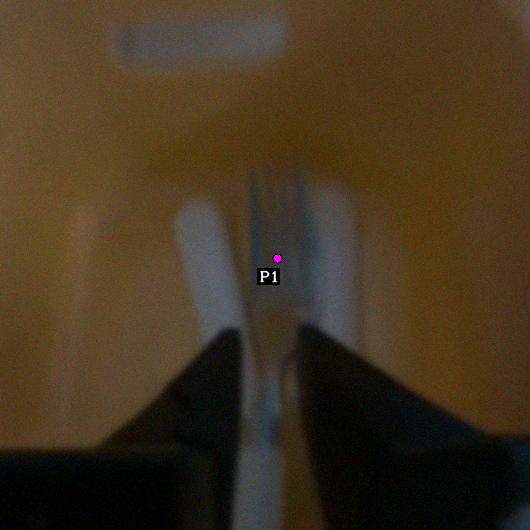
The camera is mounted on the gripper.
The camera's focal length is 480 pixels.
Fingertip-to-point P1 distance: 4 cm.
